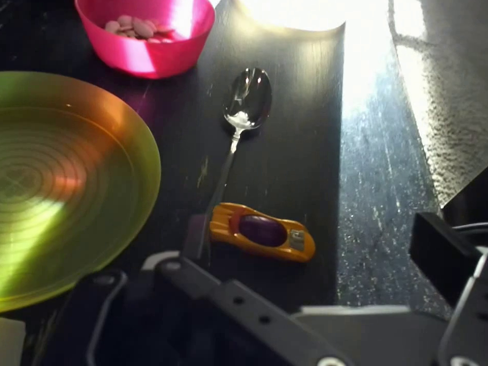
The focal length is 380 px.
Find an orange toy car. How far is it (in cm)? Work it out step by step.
Position in the image: (262, 231)
Endpoints: (256, 254), (268, 215)
Apparent size = sqrt((268 - 256)^2 + (254 - 215)^2) = 41 px
Physical size: about 2.8 cm
Depth = focal length * physical size / apparent size = 380 * 2.8 / 41 = 26.0 cm
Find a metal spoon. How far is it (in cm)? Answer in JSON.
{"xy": [233, 148], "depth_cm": 31.6}
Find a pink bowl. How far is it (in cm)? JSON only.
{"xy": [149, 59], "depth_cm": 32.3}
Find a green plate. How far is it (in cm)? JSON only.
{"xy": [15, 183], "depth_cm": 25.1}
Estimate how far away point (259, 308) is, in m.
0.089
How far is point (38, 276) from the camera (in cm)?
22.0
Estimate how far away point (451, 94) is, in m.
1.392
